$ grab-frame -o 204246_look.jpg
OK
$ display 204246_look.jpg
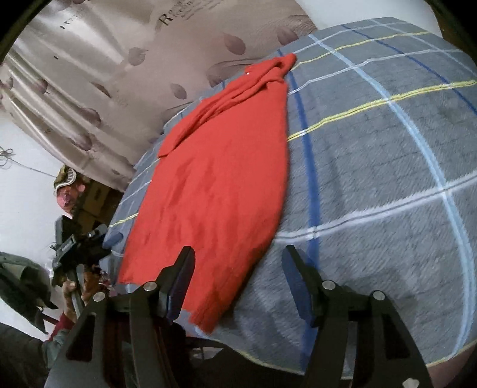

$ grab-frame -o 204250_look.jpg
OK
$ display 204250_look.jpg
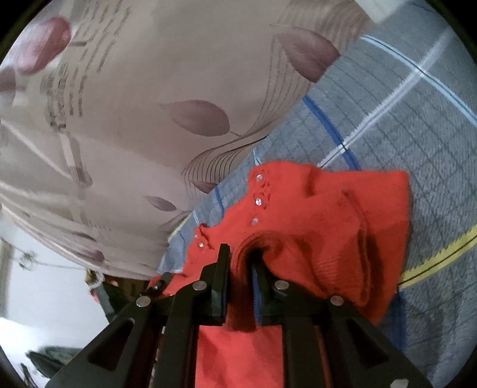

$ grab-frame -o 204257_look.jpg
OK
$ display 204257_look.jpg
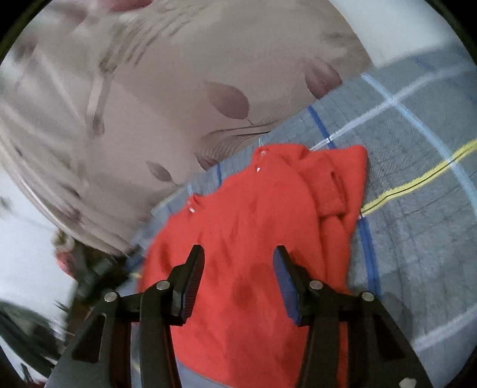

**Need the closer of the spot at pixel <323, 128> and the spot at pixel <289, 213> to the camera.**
spot at pixel <289, 213>

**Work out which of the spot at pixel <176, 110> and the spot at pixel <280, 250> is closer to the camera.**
spot at pixel <280, 250>

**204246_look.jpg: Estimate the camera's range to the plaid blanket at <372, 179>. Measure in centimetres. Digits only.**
10.3

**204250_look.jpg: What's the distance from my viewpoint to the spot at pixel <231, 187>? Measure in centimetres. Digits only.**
28.3

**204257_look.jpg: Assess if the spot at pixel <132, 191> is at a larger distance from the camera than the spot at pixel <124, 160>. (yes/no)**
yes

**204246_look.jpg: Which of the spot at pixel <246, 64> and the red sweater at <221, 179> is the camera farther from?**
spot at pixel <246, 64>

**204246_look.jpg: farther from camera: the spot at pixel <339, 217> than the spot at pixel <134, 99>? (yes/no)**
no

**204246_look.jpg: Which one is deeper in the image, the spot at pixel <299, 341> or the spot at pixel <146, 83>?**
spot at pixel <146, 83>

